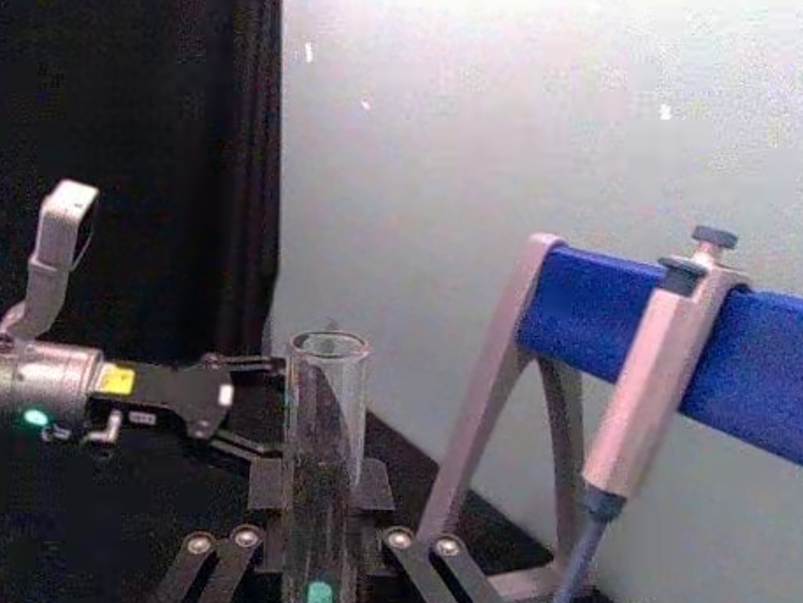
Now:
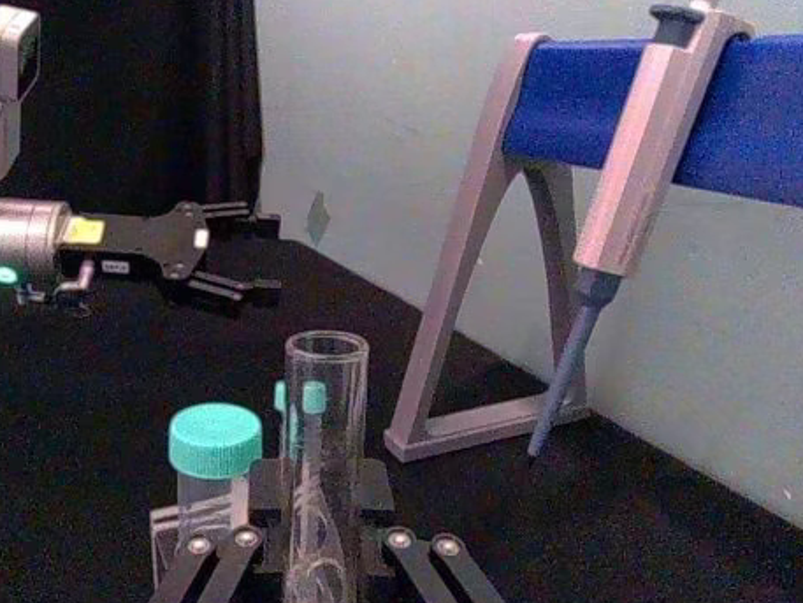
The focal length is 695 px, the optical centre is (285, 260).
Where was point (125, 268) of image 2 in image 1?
[151, 419]
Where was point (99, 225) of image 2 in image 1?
[129, 375]
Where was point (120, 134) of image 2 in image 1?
[143, 246]
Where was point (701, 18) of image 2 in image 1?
[705, 273]
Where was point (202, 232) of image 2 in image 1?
[227, 388]
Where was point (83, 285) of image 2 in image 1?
[111, 437]
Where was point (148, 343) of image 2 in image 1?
[158, 475]
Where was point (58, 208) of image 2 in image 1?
[94, 356]
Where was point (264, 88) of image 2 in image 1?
[285, 213]
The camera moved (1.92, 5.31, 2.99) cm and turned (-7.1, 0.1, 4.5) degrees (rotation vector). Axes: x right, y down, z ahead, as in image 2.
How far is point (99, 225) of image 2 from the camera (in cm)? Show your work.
Same point in image 1: (129, 375)
Lens distortion: small
Without the rotation = (129, 375) rotated by (7.1, -0.1, -4.5) degrees = (136, 300)
Disparity in y = 300 - 225 = 75 px
Pixels from centre = 300 - 260 = 40 px
Depth = (focal length · move down - pixels from centre · move ahead) / disparity = (695 · 5.31 - 40 · 2.99) / 75 = (3690.45 - 119.6) / 75 = 3570.85 / 75 = 47.6 cm
